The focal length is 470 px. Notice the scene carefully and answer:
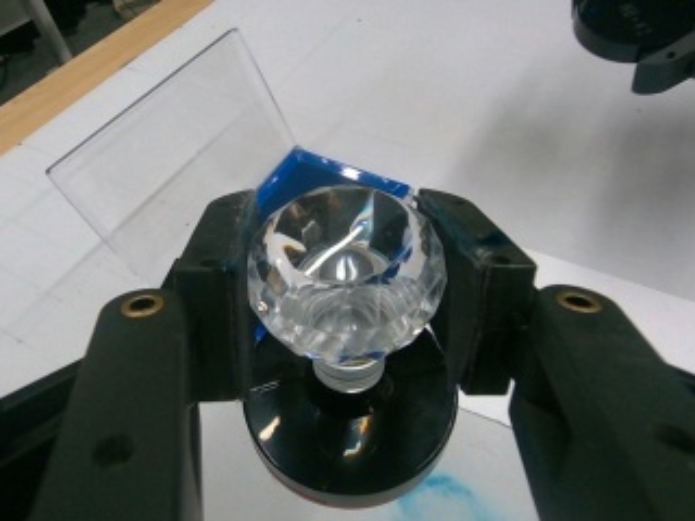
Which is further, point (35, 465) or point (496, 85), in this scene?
point (496, 85)

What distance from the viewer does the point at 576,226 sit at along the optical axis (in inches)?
11.42

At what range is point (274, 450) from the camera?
9.9 centimetres

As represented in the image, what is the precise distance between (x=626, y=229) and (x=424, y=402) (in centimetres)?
24.1

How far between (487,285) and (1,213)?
1.154 feet

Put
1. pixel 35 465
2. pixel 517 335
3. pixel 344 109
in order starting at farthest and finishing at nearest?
pixel 344 109 → pixel 517 335 → pixel 35 465

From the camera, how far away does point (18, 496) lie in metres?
0.059

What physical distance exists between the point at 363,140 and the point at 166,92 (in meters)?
0.150

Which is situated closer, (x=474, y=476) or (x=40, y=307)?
(x=474, y=476)

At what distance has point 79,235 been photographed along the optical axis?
0.295 meters

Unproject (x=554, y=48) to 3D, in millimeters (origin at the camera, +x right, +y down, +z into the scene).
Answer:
(174, -179, 410)

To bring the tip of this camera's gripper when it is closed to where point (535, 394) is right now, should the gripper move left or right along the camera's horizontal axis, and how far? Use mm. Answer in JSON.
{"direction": "right", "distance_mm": 33}

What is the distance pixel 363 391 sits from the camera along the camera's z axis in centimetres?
10.2

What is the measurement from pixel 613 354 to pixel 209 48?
25.5 centimetres

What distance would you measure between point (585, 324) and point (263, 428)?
0.066 metres

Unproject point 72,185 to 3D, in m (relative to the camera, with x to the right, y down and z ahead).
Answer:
(-0.126, -0.035, 0.207)

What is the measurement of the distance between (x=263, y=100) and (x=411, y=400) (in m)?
0.239

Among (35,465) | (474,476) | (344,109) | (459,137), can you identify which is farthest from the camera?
(344,109)

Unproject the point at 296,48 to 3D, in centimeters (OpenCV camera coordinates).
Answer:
(-4.7, -19.4, 42.8)

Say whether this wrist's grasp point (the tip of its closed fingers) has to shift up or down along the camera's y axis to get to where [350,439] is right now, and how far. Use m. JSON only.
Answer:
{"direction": "down", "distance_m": 0.043}

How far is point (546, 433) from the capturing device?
0.242ft

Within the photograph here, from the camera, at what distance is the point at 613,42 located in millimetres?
229

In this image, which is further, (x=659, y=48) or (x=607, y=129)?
(x=607, y=129)

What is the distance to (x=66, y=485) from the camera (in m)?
0.045

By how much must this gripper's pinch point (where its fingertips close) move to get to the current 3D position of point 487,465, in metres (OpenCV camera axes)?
(0.064, 0.094, 0.101)

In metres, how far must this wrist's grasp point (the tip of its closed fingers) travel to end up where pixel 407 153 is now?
0.242

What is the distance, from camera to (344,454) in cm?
9.9
